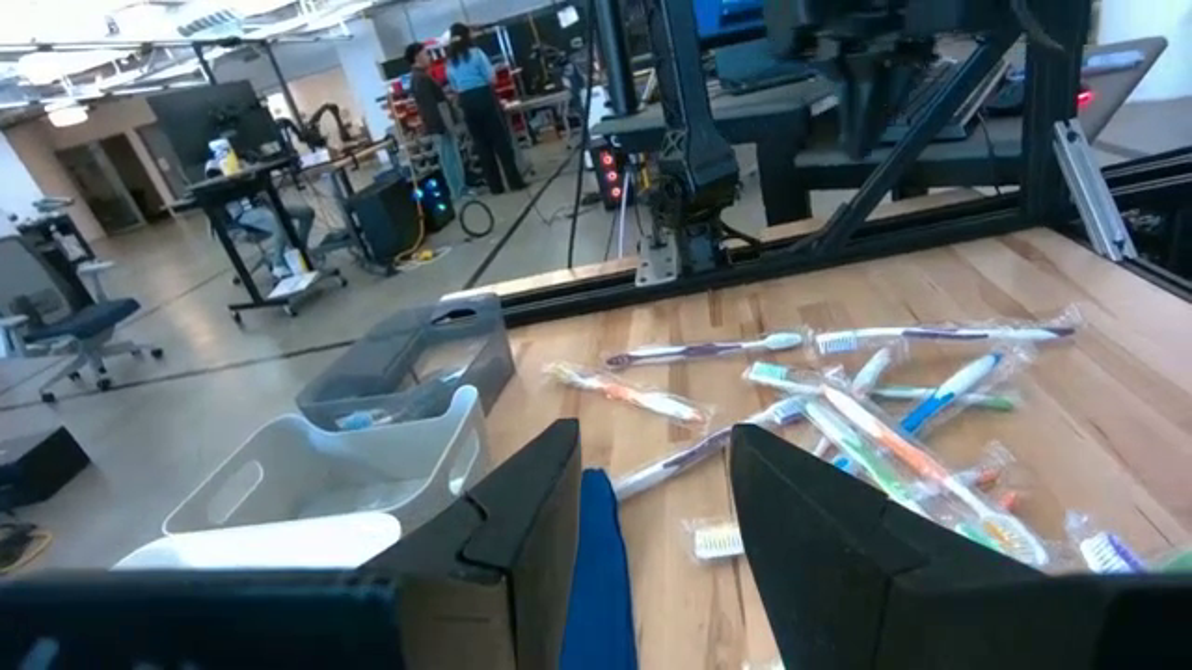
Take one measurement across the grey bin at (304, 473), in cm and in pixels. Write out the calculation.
Real size: about 20.9 cm
Edges: (182, 501), (487, 451)
Size in pixels = sqrt((487 - 182)^2 + (501 - 451)^2) = 309 px
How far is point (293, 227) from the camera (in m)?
3.970
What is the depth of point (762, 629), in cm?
30.9
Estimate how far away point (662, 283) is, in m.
0.712
